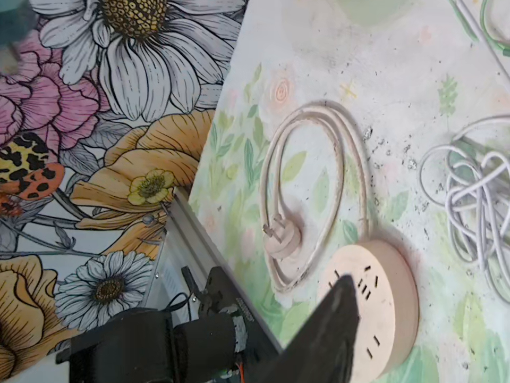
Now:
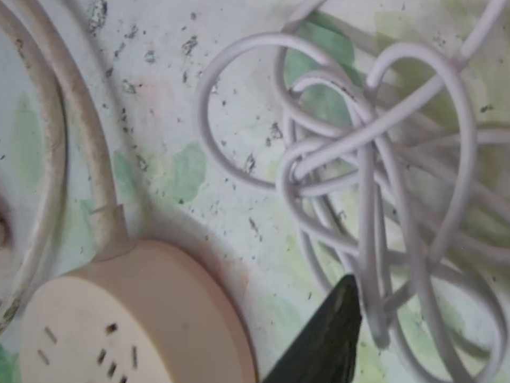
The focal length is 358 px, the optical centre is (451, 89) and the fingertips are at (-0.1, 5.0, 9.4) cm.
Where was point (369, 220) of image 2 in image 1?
[480, 222]
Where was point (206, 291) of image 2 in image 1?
[402, 263]
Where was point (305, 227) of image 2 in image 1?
[456, 224]
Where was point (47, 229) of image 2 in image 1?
[326, 233]
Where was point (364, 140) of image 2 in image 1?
[479, 186]
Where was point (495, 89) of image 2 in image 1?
out of view
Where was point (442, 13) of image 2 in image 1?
out of view
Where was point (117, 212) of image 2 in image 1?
[367, 222]
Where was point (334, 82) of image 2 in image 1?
[469, 164]
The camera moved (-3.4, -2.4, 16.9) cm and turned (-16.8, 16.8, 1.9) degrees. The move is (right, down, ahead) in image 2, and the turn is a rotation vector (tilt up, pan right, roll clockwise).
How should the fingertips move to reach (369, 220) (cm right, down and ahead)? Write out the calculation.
Match in image 1: (480, 222)
Lens distortion: small, but non-square pixels can throw off triangulation
Estimated depth ≈ 9.5 cm
Right of the camera ≈ -2.2 cm
Down from the camera ≈ 3.2 cm
From the fingertips = (right, down, depth) - fingertips = (-2.2, 3.2, 9.5) - (-0.1, 5.0, 9.4) = (-2.1, -1.8, 0.1) cm
Between the fingers? maybe
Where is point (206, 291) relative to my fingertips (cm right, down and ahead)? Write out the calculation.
Match in image 1: (402, 263)
Lens distortion: small
Without the rotation = (402, 263) rotated by (16.8, -16.8, -1.9) degrees = (301, 158)
Disparity in y = 158 - 291 = -133 px
Pixels from centre = 158 - 89 = 69 px
Depth = (focal length × move down - pixels from centre × move ahead) / disparity = (358 × (-2.4) - 69 × 16.9) / (-133) = (-859.2 - 1166.1) / (-133) = -2025.3 / (-133) = 15.2 cm
Right of the camera ≈ -10.4 cm
Down from the camera ≈ 7.9 cm
From the fingertips = (right, down, depth) - fingertips = (-10.4, 7.9, 15.2) - (-0.1, 5.0, 9.4) = (-10.3, 2.9, 5.8) cm
Between the fingers? no
